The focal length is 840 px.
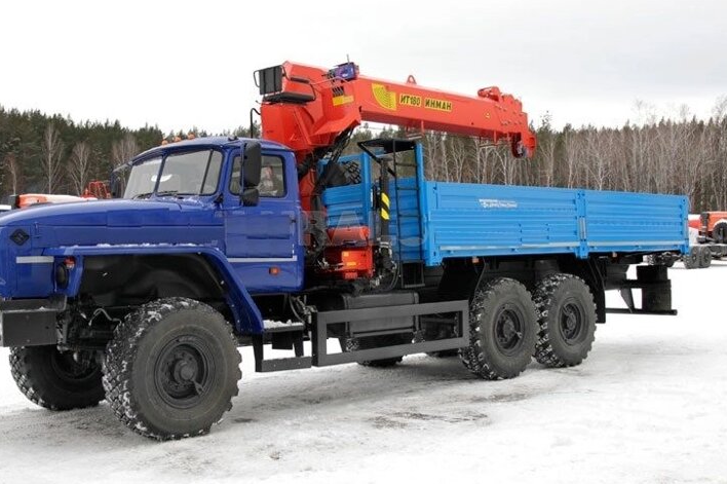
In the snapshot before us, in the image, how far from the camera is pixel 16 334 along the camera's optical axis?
20.7ft

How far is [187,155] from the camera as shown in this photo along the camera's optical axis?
7.90m

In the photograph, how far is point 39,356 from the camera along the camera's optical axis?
317 inches

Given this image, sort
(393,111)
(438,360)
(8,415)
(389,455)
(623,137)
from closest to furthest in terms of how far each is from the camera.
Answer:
1. (389,455)
2. (8,415)
3. (393,111)
4. (438,360)
5. (623,137)

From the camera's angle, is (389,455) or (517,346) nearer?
(389,455)

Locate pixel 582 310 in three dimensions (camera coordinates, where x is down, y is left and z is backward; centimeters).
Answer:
(88, -280, -1085)

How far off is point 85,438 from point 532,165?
68.3 meters

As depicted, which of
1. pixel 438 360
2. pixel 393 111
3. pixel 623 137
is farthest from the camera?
pixel 623 137

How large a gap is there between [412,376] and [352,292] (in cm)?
203

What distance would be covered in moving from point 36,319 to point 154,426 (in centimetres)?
126

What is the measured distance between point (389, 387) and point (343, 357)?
1389 mm

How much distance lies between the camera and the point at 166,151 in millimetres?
8066

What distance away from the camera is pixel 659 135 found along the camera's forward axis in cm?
6976

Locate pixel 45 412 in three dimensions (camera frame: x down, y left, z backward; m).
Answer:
(1.68, 3.13, -8.13)

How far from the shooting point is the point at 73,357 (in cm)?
822

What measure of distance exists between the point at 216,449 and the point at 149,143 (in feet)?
228

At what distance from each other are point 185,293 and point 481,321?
3632 millimetres

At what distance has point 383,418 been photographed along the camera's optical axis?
25.2 feet

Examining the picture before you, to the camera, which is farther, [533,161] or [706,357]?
[533,161]

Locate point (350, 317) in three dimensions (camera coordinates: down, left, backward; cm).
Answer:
(76, 13, -847)

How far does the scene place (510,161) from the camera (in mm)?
55781

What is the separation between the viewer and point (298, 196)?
824 centimetres
